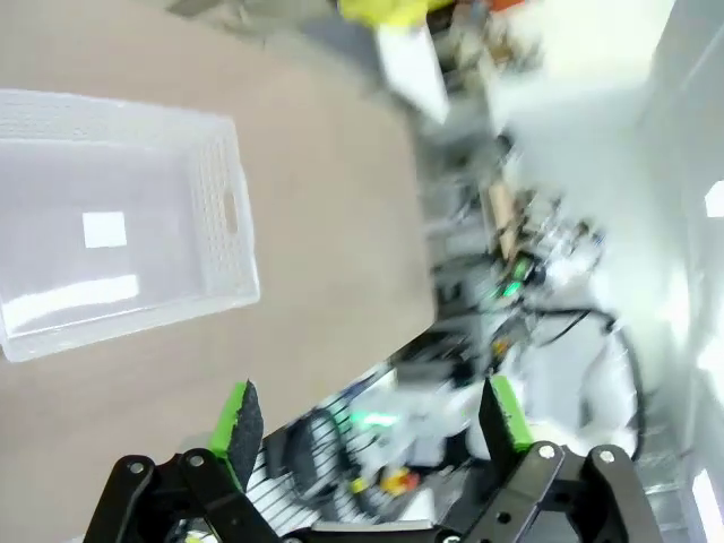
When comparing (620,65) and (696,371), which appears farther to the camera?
(620,65)

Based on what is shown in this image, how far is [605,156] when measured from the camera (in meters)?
3.092

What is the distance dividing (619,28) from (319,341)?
12.819ft

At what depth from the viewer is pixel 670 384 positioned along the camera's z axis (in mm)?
2962

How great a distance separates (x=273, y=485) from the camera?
706mm

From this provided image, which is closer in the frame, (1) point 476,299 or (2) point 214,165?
(2) point 214,165

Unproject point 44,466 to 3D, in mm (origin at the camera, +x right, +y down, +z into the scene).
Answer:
(-290, 173, 265)

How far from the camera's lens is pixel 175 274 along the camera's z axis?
43.7 cm

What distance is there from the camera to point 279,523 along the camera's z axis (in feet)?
2.322

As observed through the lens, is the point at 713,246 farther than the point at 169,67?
Yes

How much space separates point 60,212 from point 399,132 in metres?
0.918

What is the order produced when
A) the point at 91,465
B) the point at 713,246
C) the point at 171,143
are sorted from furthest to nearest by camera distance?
the point at 713,246, the point at 171,143, the point at 91,465

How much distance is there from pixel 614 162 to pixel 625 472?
3836 mm

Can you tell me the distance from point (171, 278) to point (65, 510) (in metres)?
0.281

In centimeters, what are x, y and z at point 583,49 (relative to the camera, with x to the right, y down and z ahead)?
(200.6, -206.8, 293.6)

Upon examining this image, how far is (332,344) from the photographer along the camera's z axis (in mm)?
694

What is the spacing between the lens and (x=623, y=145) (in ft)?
9.735

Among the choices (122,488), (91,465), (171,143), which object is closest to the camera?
(122,488)

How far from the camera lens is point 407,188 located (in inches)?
42.16

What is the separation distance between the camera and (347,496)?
0.919 meters

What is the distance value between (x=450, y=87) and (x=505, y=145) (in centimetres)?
104.3

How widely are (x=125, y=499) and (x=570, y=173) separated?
3.893 m

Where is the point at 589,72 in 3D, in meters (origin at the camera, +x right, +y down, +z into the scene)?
(2.031, -1.820, 2.944)
